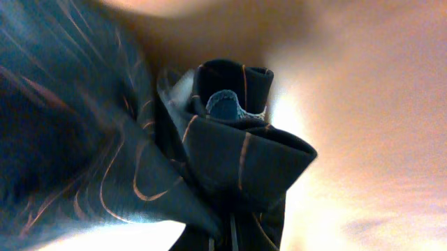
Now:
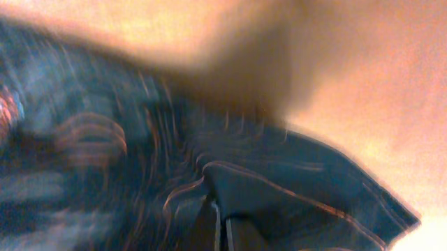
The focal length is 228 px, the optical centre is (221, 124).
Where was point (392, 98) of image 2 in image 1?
out of view
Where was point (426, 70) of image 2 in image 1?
out of view
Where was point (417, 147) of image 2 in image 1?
out of view
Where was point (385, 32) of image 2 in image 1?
out of view
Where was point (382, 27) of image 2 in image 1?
out of view
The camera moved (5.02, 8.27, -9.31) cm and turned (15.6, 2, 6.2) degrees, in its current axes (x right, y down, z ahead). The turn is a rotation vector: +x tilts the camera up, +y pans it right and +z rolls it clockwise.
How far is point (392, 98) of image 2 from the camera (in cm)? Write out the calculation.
Same point in image 1: out of view, so can't triangulate
Depth by eye ≈ 26.2 cm
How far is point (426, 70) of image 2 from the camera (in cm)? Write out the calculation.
Same point in image 1: out of view, so can't triangulate
Depth by eye ≈ 25.2 cm
